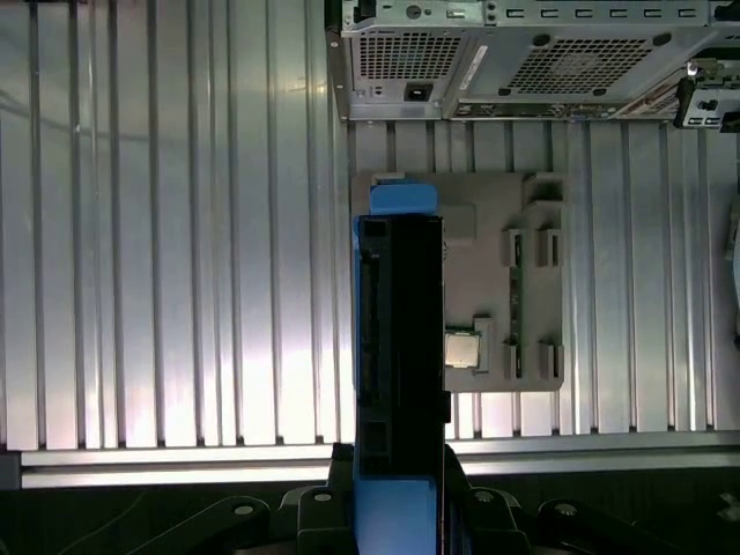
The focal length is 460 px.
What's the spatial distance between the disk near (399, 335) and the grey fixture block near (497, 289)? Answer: 14.0 in
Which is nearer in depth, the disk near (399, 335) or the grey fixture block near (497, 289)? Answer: the disk
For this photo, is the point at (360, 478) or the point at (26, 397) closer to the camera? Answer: the point at (360, 478)
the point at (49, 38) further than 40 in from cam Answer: no
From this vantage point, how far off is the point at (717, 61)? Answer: 13.1 in
